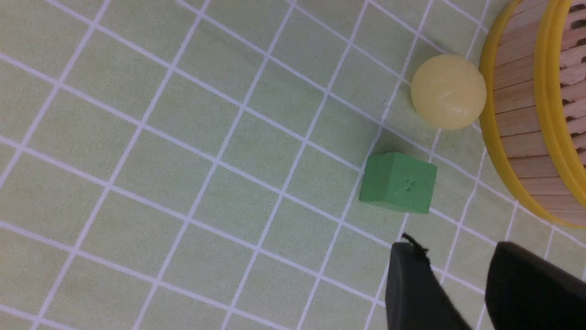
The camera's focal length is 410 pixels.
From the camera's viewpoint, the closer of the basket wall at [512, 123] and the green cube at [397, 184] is the green cube.
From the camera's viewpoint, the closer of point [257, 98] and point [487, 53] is point [257, 98].
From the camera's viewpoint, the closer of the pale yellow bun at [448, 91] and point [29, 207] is point [29, 207].
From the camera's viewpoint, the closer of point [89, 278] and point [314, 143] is point [89, 278].
